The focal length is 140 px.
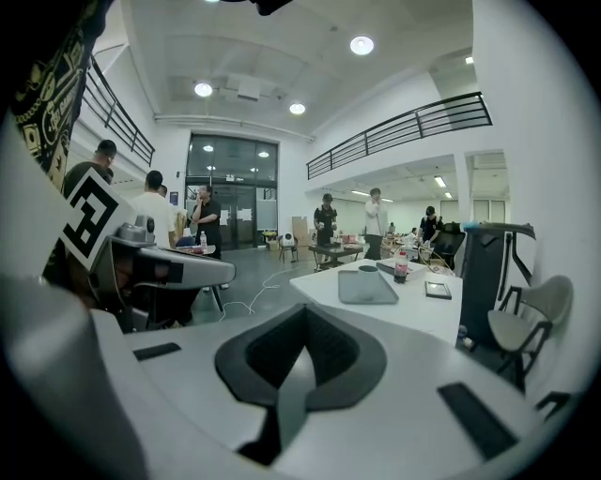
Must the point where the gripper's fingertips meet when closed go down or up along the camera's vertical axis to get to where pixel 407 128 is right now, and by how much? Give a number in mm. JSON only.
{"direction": "up", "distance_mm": 2560}

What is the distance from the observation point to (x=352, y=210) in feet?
21.675

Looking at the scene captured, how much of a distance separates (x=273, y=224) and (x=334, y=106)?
515.4cm

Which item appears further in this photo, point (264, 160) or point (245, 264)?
point (264, 160)

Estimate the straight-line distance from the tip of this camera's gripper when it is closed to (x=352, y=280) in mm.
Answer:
659

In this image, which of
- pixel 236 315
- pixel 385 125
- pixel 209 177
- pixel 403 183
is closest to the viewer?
pixel 236 315

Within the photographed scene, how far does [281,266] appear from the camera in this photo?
3.331 metres

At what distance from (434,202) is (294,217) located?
5760mm

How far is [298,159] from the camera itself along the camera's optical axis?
592.1cm

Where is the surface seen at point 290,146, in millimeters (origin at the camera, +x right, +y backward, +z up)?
(-630, -5659, 4028)

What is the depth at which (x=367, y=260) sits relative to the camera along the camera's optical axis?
1056 mm

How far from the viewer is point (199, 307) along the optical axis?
57.61 inches

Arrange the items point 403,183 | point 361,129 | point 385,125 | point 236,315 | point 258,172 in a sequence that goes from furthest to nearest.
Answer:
point 258,172, point 403,183, point 361,129, point 385,125, point 236,315

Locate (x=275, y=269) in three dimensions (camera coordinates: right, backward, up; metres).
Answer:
(-0.660, -3.125, -0.733)

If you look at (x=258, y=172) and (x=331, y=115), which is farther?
(x=258, y=172)

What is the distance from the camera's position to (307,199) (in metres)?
6.359

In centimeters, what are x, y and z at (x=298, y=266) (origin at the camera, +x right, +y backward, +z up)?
(-16.0, -336.5, -71.2)

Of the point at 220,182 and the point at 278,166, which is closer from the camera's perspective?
the point at 220,182

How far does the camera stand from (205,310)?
4.681 ft

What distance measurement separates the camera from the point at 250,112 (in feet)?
12.951

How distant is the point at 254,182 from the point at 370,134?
4.497 meters

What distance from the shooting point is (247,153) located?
201.80 inches

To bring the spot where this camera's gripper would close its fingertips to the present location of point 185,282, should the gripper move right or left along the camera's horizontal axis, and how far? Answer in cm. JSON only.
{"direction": "left", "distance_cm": 11.2}

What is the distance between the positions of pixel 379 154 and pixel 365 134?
94.8 centimetres

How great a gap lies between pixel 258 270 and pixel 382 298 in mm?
2948

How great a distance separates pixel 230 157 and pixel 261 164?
1.294 metres

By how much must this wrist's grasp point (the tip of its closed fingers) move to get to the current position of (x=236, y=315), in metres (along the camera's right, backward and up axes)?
(-0.787, -1.320, -0.855)
